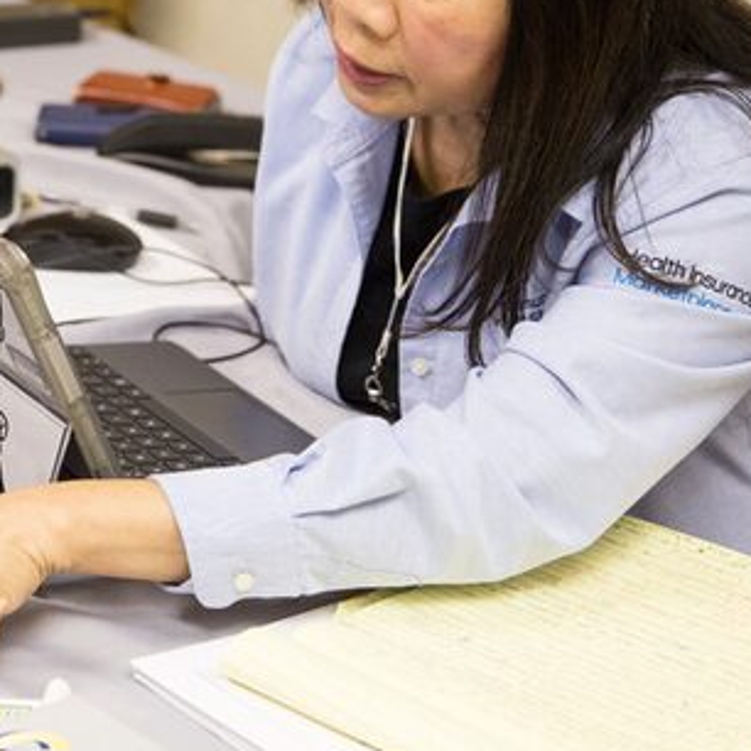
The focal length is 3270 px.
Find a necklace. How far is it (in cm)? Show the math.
Position in the image: (401, 278)
Endpoints: (381, 411), (415, 119)
Apparent size = √((415 - 381)² + (411 - 119)²) = 294 px
Physical size ≈ 15.8 cm
Depth = focal length × physical size / apparent size = 3270 × 15.8 / 294 = 175.7 cm
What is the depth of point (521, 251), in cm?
161.8
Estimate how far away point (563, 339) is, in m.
1.528
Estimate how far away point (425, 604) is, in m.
1.493
